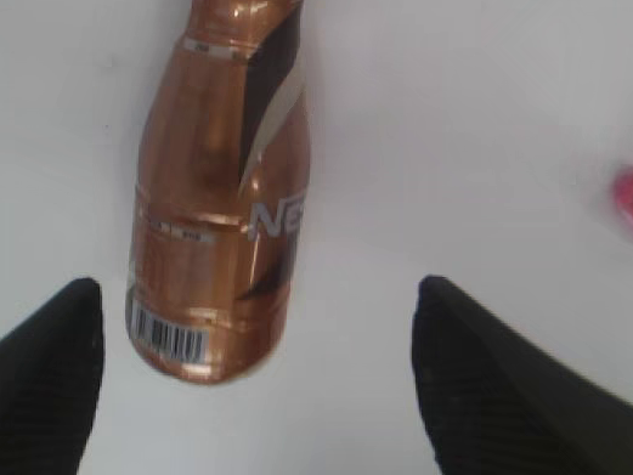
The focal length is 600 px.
Is the pointing axis of your fingers within 43 mm of the bottle at <225, 147>? Answer yes or no.
Answer:
yes
how far away is the bottle at <225, 147> from the camera in this shot
(Unit: millimetres)
Answer:
172 mm
